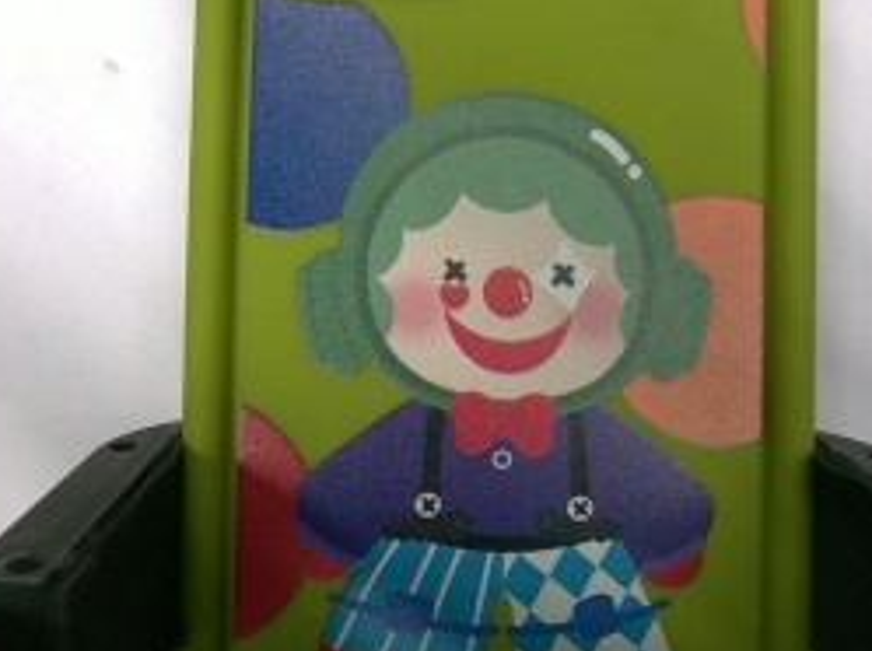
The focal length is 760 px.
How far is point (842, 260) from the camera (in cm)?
10.1
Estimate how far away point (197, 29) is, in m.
0.082
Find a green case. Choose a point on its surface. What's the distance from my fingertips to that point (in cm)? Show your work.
Where the fingertips would meet: at (473, 454), depth ≈ 11.2 cm
Green case: at (499, 428), depth ≈ 7.9 cm
Forward = object depth − fingertip depth = 7.9 − 11.2 = -3.3 cm
Right of the fingertips ≈ 0.0 cm
Down from the fingertips ≈ -0.5 cm
Straight-line distance = √(forward² + right² + down²) = √((-3.3)² + 0.0² + (-0.5)²) = 3.3 cm
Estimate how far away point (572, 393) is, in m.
0.079
